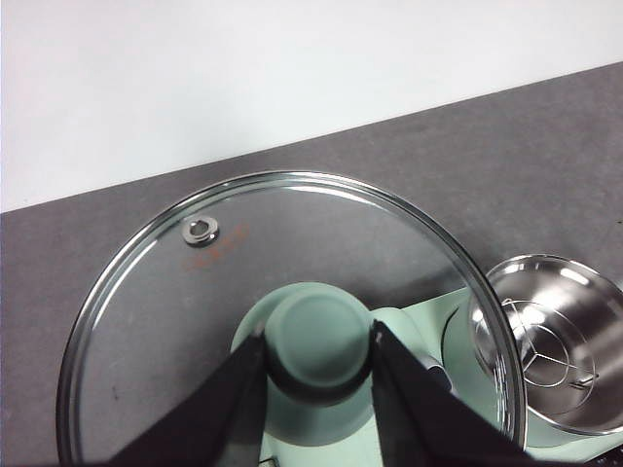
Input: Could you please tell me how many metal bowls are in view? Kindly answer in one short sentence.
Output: There is one metal bowl in view.
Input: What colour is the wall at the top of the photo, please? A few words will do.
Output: White or very light grey
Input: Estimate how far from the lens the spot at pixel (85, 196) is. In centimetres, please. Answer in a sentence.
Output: The distance between the lens and the spot at pixel (85, 196) is 59.6 cm.
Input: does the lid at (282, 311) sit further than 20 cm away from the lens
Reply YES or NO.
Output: NO.
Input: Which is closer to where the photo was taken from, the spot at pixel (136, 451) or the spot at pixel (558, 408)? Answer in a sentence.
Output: Between the spot at pixel (558, 408) and the spot at pixel (136, 451), the nearer to the camera turns out to be the spot at pixel (136, 451).
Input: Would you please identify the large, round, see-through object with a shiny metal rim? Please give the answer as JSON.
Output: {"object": "glass lid"}
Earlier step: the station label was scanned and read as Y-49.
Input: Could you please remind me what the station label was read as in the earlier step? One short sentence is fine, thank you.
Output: The station label was read as Y-49.
